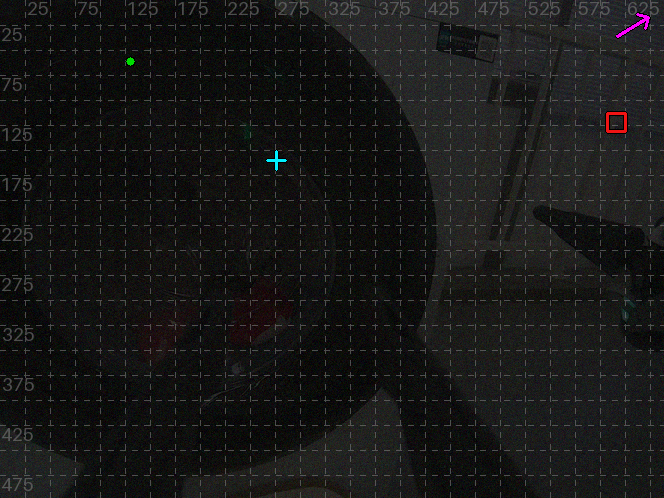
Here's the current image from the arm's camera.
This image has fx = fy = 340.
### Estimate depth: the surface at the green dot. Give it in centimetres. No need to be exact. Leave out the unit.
22

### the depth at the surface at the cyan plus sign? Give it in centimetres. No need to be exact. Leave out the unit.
31

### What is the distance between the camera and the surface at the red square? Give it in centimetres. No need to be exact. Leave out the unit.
129

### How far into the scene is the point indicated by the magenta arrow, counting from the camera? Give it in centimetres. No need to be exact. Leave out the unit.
124

